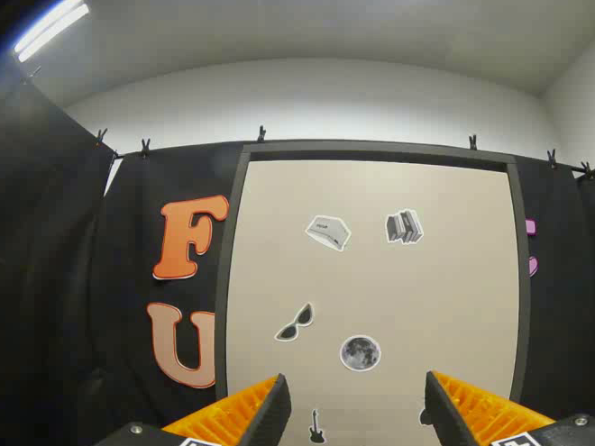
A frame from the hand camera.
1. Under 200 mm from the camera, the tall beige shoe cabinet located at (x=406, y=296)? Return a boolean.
false
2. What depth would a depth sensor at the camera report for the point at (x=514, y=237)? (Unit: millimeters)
229 mm
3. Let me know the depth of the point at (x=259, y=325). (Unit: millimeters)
271 mm
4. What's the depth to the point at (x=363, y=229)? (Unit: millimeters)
273 mm
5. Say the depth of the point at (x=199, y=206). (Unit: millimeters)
931 mm
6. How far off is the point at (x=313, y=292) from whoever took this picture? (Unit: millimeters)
268 mm
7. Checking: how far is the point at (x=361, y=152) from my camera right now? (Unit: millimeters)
298 mm
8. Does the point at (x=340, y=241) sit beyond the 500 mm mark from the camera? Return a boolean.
false
